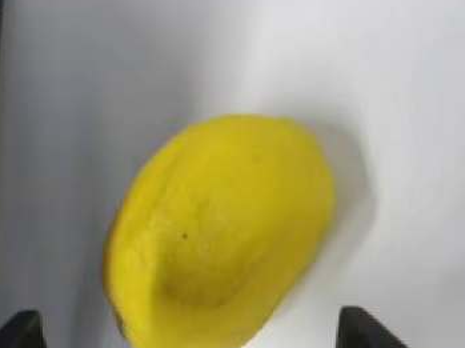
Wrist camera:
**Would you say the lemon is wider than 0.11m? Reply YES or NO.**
NO

